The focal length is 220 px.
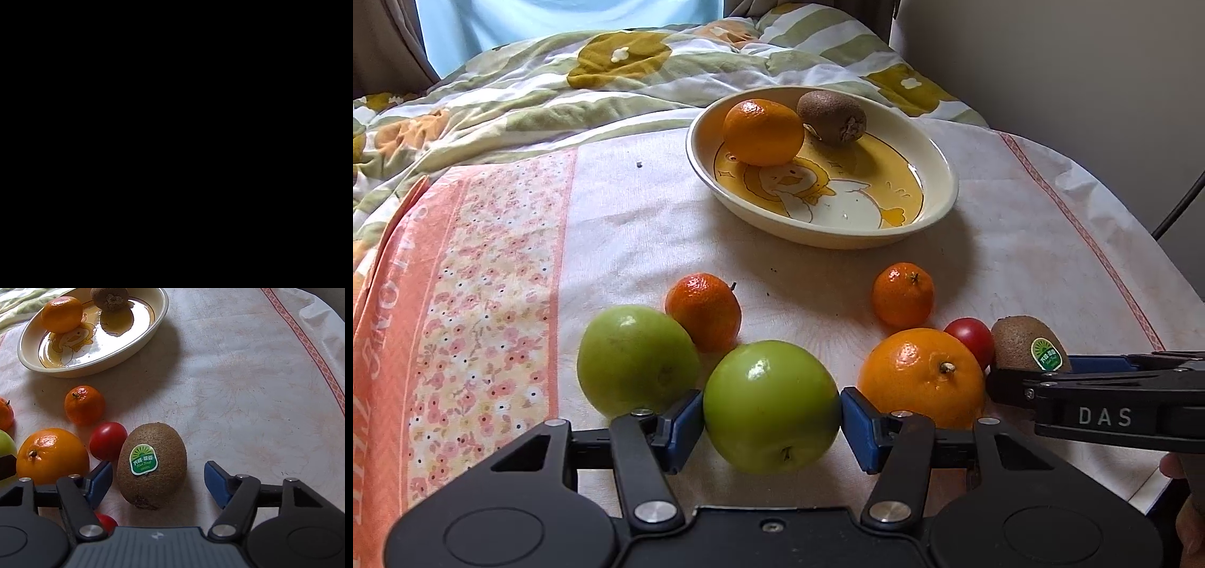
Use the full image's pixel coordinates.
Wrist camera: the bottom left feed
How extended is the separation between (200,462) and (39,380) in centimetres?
21.0

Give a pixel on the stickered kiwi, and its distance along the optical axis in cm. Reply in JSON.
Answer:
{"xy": [152, 464], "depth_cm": 14.0}

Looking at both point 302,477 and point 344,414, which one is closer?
point 302,477

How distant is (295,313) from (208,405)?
0.214 metres

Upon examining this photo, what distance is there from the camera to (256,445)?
18.2 cm

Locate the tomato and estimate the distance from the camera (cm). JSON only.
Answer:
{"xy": [108, 440], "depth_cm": 16.8}

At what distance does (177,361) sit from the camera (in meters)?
0.231

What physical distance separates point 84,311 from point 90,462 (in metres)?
0.239

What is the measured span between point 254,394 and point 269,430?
40 mm

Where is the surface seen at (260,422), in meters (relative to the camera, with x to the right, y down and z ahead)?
(0.079, -0.004, 0.192)

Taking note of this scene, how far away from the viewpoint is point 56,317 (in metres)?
0.232

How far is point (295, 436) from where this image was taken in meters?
0.183

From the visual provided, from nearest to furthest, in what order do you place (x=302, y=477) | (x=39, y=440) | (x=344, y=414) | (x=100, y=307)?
1. (x=39, y=440)
2. (x=302, y=477)
3. (x=344, y=414)
4. (x=100, y=307)

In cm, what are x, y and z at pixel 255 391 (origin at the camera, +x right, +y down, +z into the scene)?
(8.0, -3.4, 20.7)

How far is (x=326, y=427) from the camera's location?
183mm

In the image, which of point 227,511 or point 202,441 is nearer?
point 227,511

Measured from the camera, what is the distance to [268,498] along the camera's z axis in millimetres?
88

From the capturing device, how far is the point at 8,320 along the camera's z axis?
2.074ft

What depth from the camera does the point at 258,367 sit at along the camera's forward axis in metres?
0.221
